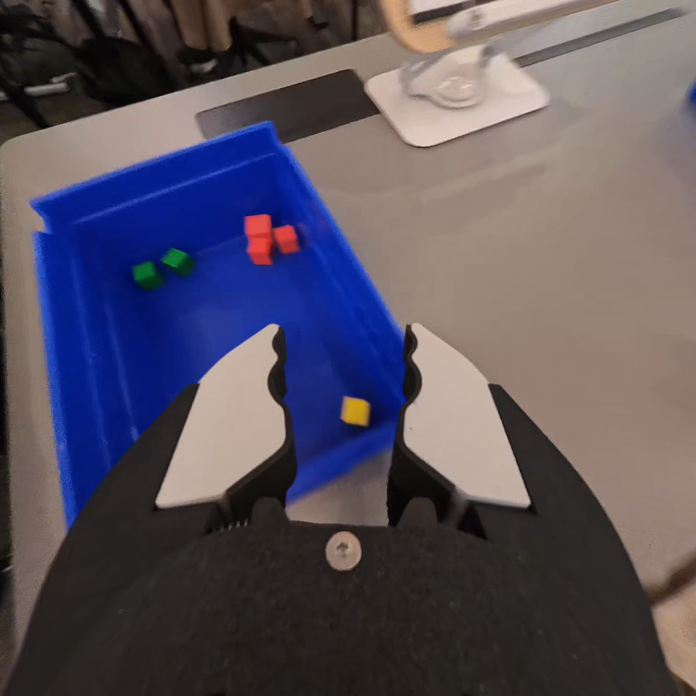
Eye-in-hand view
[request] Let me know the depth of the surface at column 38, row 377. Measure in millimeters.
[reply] I'd say 292 mm.
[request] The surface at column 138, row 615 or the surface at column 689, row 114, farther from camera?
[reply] The surface at column 689, row 114 is the more distant one.
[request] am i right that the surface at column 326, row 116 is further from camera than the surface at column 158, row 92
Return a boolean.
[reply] False
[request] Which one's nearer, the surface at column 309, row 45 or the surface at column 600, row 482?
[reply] The surface at column 600, row 482 sits closer.
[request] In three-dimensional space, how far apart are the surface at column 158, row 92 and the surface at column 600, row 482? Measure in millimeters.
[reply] The distance is about 2156 mm.
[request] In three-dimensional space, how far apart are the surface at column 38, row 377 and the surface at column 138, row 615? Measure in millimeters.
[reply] Looks like 375 mm.
